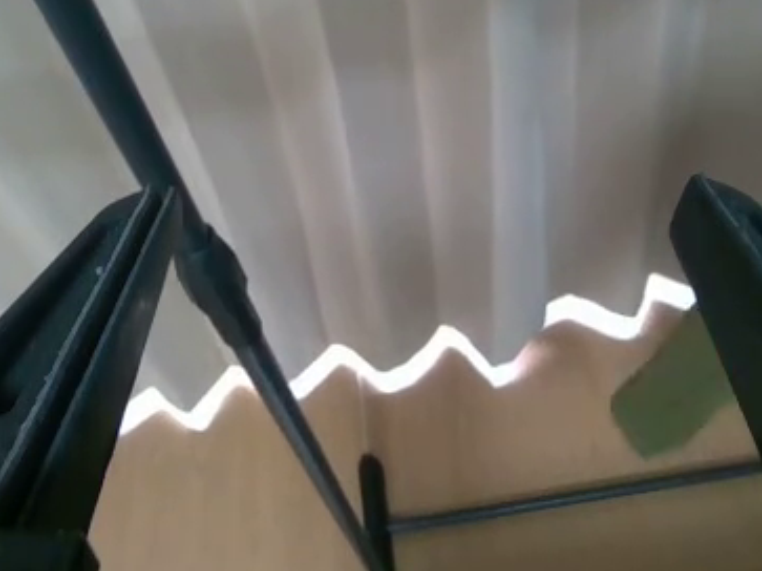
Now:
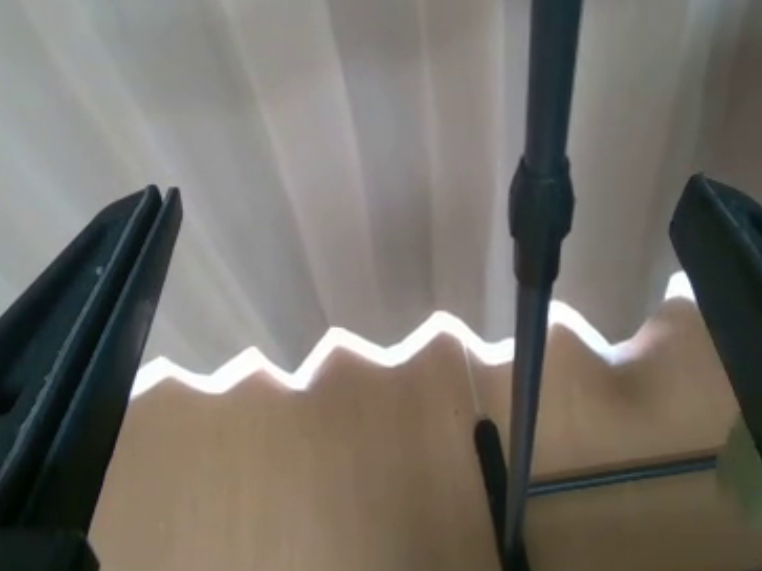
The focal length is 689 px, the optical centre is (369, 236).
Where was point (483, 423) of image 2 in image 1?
[366, 459]
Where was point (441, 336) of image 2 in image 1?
[336, 371]
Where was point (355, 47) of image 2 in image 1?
[190, 101]
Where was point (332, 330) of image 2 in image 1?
[223, 367]
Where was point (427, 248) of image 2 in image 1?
[301, 288]
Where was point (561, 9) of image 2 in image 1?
[136, 117]
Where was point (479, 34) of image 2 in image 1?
[310, 87]
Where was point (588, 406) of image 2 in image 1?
[471, 440]
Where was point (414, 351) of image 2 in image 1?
[309, 386]
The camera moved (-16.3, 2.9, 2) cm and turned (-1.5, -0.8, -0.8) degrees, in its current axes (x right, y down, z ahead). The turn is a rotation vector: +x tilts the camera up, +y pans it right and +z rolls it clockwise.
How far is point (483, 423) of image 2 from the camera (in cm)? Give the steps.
Same point in image 1: (366, 459)
Lens distortion: small
Without the rotation = (366, 459) rotated by (1.5, 0.8, 0.8) degrees = (373, 439)
Shift in x = 373 - 483 = -110 px
Pixels from centre = 373 - 369 = 4 px
Depth = (focal length · move right - pixels from centre · move ahead) / shift = (689 · (-16.3) - 4 · 2) / (-110) = (-11230.7 - 8) / (-110) = -11238.7 / (-110) = 102.2 cm
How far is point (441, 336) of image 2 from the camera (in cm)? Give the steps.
Same point in image 1: (336, 371)
Lens distortion: small
Without the rotation = (336, 371) rotated by (1.5, 0.8, 0.8) degrees = (344, 352)
Shift in x = 344 - 441 = -97 px
Pixels from centre = 344 - 369 = -25 px
Depth = (focal length · move right - pixels from centre · move ahead) / shift = (689 · (-16.3) - (-25) · 2) / (-97) = (-11230.7 - (-50)) / (-97) = -11180.7 / (-97) = 115.3 cm
